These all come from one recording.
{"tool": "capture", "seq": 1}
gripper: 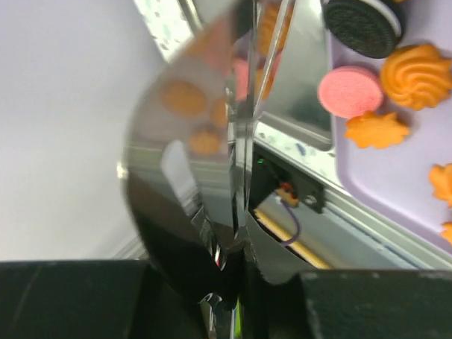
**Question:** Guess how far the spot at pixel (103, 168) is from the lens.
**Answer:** About 604 millimeters

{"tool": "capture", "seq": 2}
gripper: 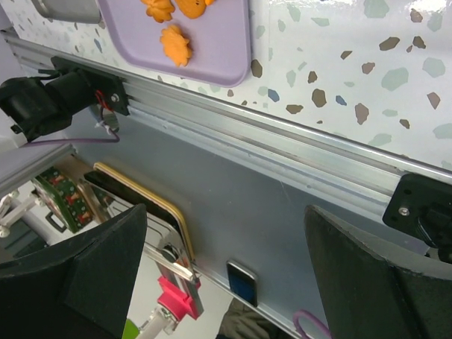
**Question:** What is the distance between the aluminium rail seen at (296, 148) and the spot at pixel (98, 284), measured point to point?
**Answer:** About 269 millimeters

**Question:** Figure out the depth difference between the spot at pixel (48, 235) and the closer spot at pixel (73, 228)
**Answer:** About 1731 millimeters

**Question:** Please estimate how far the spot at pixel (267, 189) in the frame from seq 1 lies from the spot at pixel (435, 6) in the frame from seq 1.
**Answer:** About 309 millimeters

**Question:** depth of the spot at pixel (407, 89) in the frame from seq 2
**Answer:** About 225 millimeters

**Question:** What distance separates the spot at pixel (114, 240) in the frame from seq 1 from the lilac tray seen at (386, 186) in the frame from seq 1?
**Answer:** About 636 millimeters

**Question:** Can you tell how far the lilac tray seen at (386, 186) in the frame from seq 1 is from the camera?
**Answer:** About 271 millimeters

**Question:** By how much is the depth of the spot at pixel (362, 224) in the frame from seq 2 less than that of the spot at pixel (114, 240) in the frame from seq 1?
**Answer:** 386 millimeters

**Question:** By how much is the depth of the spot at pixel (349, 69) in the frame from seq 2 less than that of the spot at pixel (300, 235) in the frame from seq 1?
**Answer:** 344 millimeters

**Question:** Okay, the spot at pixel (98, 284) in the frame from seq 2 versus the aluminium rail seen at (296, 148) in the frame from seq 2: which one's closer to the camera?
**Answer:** The spot at pixel (98, 284) in the frame from seq 2

